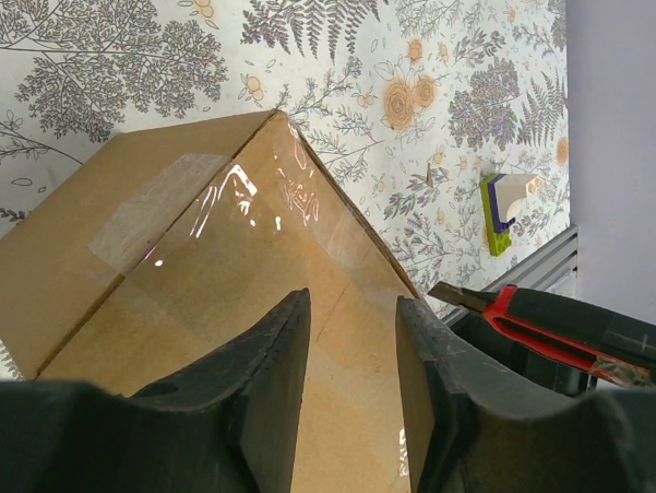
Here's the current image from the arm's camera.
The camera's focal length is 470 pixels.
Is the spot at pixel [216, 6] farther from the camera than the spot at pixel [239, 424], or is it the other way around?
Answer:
the spot at pixel [216, 6]
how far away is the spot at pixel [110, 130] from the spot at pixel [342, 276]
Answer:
176 millimetres
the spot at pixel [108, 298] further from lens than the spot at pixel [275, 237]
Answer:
no
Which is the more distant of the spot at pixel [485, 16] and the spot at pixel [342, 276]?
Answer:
the spot at pixel [485, 16]
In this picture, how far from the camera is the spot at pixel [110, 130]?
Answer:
278 millimetres
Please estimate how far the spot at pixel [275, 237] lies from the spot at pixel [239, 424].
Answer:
106 millimetres
